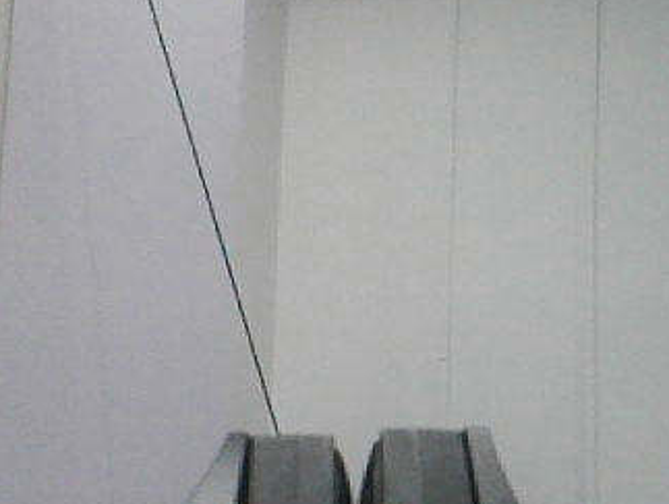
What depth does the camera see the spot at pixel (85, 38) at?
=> 1138 mm
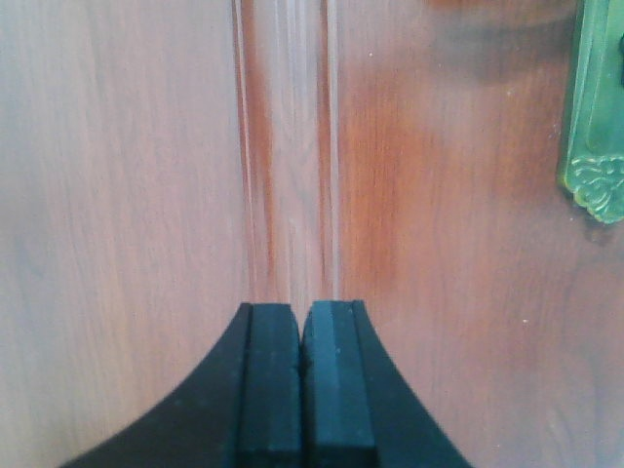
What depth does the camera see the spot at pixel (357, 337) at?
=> 90 mm
